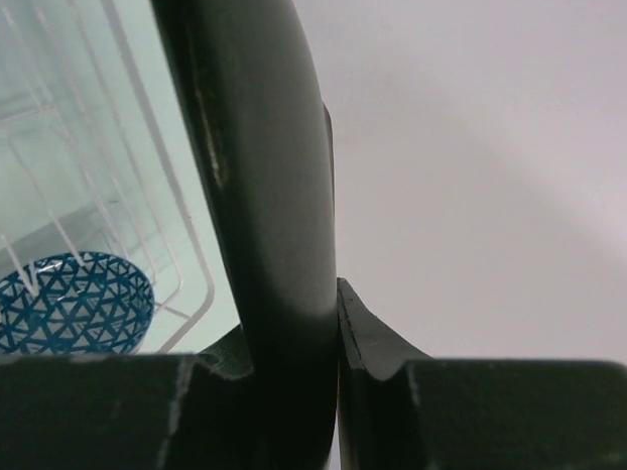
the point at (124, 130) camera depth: 38.6 centimeters.
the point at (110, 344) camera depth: 31.0 centimeters.
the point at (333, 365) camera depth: 9.0 centimeters.
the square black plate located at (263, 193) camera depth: 6.4 centimeters.
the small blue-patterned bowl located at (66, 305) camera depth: 32.3 centimeters.
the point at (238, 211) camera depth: 6.2 centimeters.
